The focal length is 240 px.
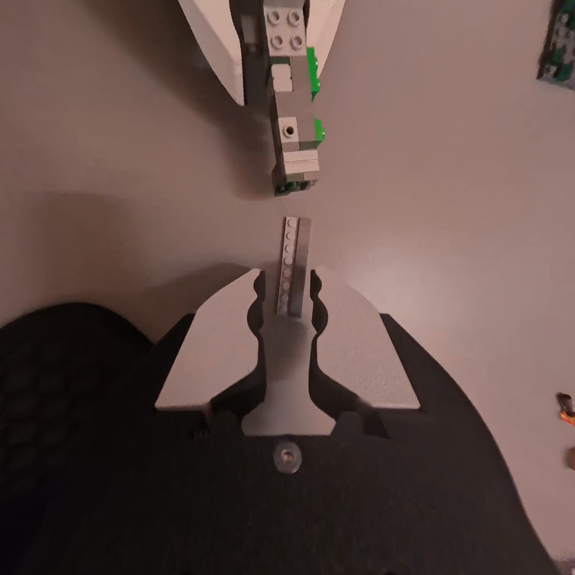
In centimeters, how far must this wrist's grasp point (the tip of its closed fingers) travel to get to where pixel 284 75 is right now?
9.0

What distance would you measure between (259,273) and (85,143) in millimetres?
131

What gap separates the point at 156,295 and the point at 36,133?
11.2cm

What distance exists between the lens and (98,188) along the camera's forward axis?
144mm

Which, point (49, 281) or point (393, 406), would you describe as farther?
point (49, 281)

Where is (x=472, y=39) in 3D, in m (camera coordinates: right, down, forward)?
(0.121, -0.163, 0.158)

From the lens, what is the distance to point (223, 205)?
0.499 ft

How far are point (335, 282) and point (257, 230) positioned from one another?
0.069m

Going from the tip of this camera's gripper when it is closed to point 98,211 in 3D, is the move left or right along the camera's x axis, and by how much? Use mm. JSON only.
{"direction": "left", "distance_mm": 114}

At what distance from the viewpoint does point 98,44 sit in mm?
137

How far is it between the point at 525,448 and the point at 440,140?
0.247 m

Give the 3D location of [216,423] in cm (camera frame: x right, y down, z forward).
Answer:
(-1.7, 3.3, 5.8)

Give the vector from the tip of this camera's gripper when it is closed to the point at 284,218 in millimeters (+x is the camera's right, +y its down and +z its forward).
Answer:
(-2, -36, 13)

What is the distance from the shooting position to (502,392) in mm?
186

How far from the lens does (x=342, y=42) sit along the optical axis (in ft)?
0.492

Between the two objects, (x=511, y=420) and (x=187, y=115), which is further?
(x=511, y=420)

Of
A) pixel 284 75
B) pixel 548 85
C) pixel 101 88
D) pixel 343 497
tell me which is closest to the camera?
pixel 343 497

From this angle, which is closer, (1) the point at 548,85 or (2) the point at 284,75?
(2) the point at 284,75

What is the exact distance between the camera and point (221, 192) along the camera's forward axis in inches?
5.96

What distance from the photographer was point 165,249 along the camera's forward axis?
5.95 inches

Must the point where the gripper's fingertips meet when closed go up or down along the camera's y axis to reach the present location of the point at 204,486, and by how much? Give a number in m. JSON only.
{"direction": "down", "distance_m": 0.046}

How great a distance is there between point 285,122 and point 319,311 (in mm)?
81

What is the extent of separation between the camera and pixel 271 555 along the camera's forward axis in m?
0.038

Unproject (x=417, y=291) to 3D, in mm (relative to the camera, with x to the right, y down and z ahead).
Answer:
(92, 3, 171)

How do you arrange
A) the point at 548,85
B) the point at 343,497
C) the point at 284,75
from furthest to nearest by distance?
the point at 548,85, the point at 284,75, the point at 343,497

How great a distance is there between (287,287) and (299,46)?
116mm

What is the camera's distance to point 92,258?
0.147 meters
